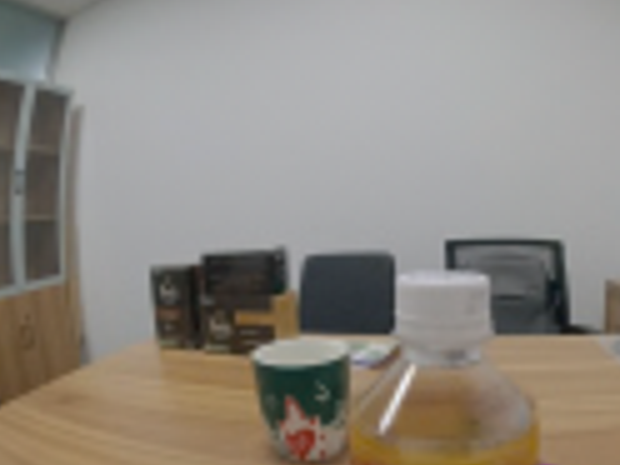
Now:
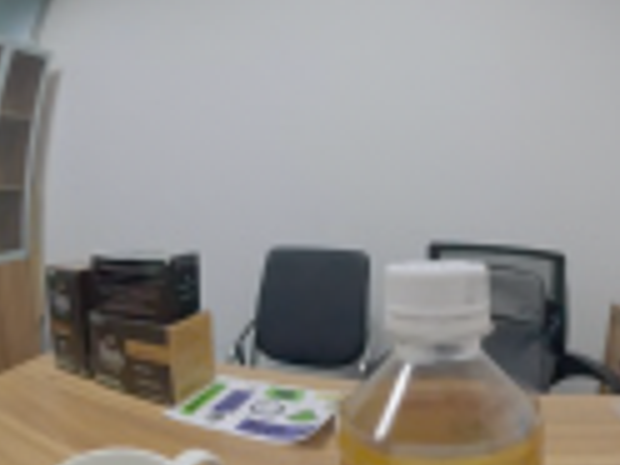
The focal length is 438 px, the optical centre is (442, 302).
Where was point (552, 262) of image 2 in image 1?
[551, 248]
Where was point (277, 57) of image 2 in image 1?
[294, 87]
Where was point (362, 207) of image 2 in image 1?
[383, 215]
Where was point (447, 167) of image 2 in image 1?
[454, 174]
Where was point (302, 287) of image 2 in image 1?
[337, 287]
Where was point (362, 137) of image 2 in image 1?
[377, 154]
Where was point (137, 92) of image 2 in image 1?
[164, 125]
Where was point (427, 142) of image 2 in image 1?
[435, 154]
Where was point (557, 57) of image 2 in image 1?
[543, 67]
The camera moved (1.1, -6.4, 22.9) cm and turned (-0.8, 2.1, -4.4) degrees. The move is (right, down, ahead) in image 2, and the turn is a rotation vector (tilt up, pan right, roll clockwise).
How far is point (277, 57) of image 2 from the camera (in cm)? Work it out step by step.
Same point in image 1: (294, 87)
Lens distortion: too large to triangulate
Estimated depth ≈ 154.7 cm
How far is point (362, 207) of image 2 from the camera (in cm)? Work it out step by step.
Same point in image 1: (383, 215)
Lens distortion: small
Corrected for the turn = (383, 215) rotated by (0.8, -2.1, 4.4) degrees = (374, 203)
Shift in x = 374 - 362 = 12 px
Pixels from centre = 374 - 442 = -68 px
Depth = (focal length · move right - pixels from centre · move ahead) / shift = (438 · 1.1 - (-68) · 22.9) / 12 = (481.8 - (-1557.2)) / 12 = 2039 / 12 = 169.9 cm
